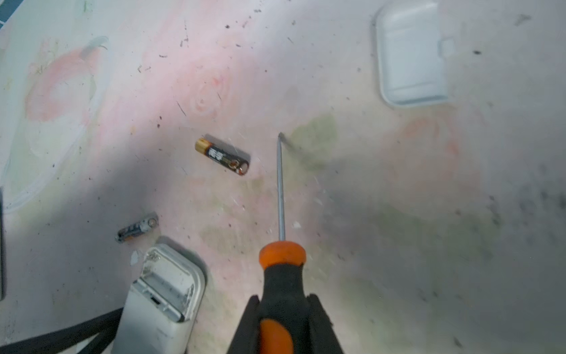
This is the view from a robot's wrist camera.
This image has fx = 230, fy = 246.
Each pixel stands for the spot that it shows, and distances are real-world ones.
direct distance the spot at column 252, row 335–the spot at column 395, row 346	8.8 cm.
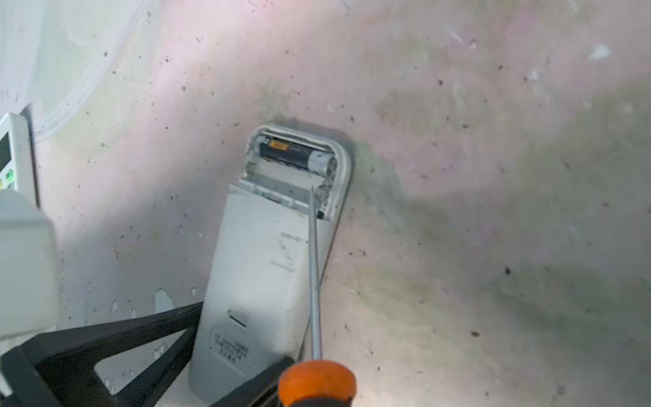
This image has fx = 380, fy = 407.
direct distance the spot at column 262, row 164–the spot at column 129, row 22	17.7 cm.
